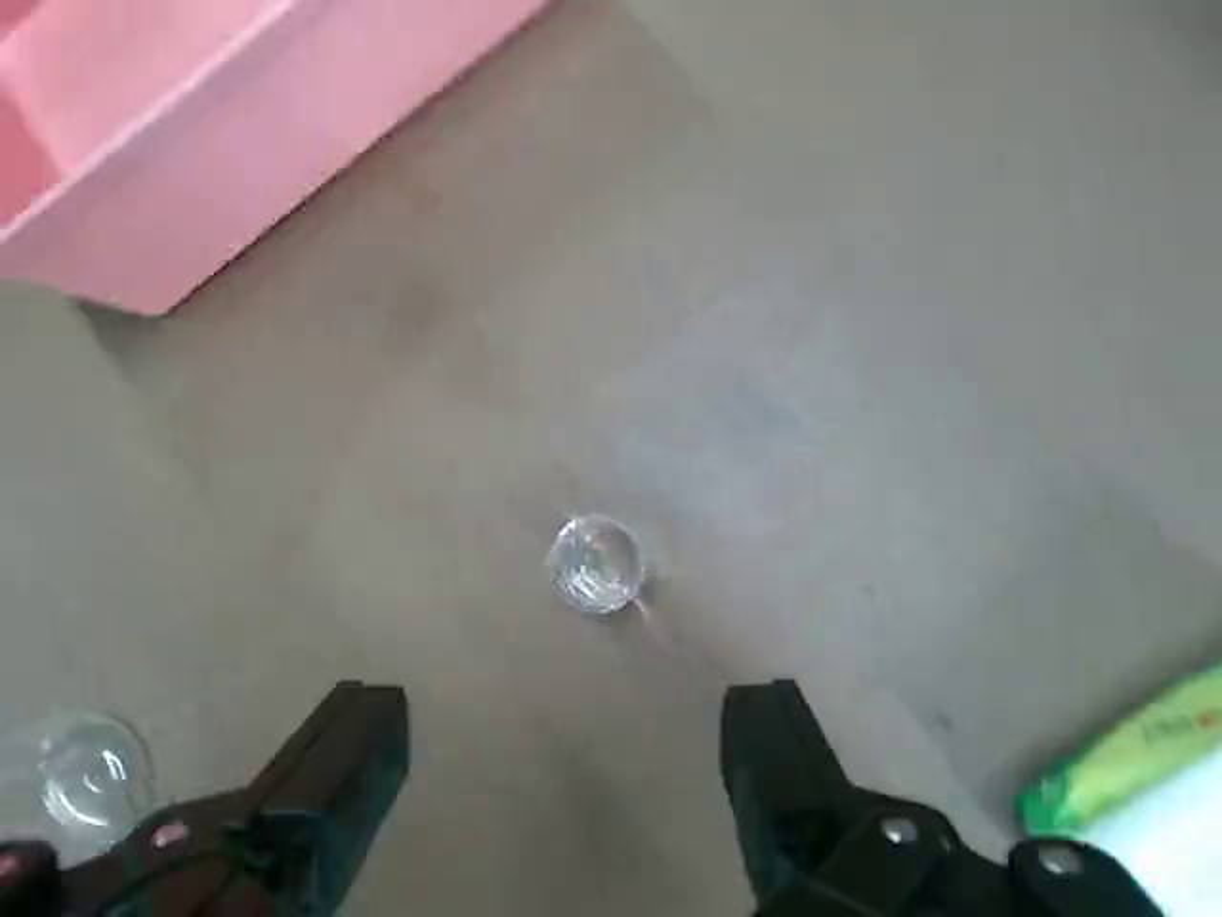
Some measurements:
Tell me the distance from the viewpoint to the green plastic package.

The camera is 26.7 centimeters from the green plastic package.

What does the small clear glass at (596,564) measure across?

It's about 4.3 centimeters across.

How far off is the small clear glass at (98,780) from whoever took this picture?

Looks like 36.9 centimeters.

